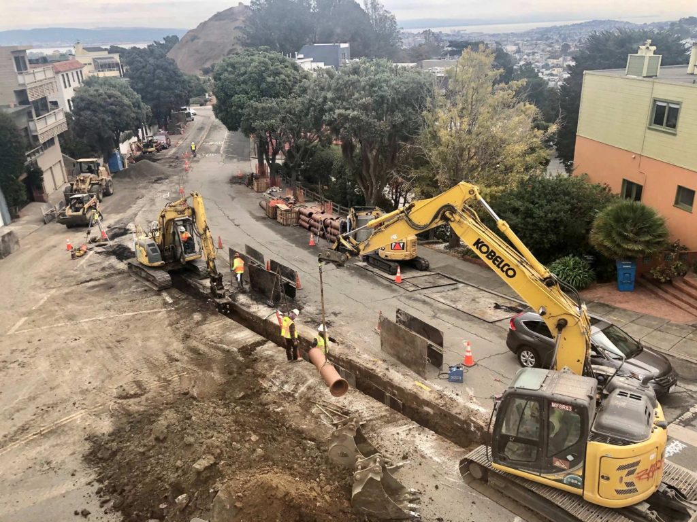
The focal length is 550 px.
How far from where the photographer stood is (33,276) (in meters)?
24.0

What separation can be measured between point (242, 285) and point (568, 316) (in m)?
13.2

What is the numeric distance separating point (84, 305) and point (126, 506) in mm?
12012

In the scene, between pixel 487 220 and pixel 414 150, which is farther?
pixel 414 150

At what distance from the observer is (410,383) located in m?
14.4

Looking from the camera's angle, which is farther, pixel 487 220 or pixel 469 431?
pixel 487 220

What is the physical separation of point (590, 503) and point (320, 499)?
15.1ft

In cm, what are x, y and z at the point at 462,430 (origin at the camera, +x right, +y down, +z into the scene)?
(261, 389, 1266)

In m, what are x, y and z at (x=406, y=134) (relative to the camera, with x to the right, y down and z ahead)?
(2.92, -6.45, 28.12)

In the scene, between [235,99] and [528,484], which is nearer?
[528,484]

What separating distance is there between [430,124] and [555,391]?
18323 millimetres

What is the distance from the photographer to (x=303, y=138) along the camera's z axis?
122 feet

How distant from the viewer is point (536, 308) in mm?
12430

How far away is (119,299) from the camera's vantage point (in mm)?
21109

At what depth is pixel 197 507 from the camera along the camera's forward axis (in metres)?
10.3

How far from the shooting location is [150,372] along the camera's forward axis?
15617 mm

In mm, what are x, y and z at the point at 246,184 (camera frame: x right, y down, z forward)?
(-7780, -5855, 42312)

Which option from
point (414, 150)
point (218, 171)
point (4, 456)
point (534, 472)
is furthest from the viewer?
point (218, 171)

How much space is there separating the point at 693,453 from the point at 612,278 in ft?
32.9

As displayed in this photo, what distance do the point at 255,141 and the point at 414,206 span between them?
99.8ft

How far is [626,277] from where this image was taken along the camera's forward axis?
759 inches

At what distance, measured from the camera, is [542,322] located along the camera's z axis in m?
14.7

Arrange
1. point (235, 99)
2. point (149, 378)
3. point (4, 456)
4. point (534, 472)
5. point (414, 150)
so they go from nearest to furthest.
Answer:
1. point (534, 472)
2. point (4, 456)
3. point (149, 378)
4. point (414, 150)
5. point (235, 99)
